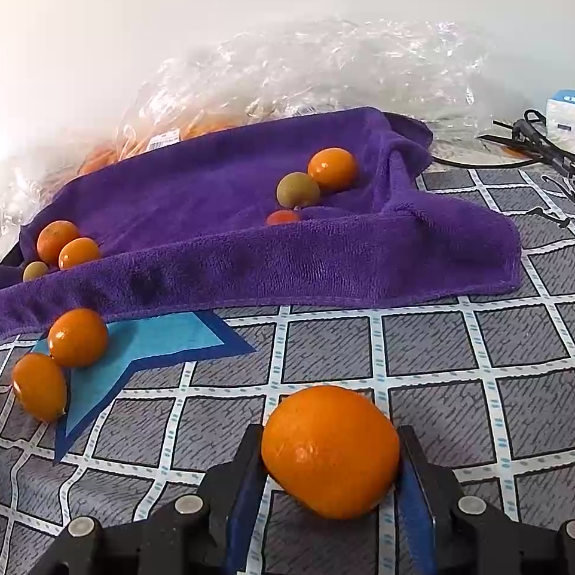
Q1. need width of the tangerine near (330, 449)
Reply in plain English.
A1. I'd estimate 3.9 centimeters.

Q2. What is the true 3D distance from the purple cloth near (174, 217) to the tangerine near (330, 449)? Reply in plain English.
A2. approx 23.5 centimeters

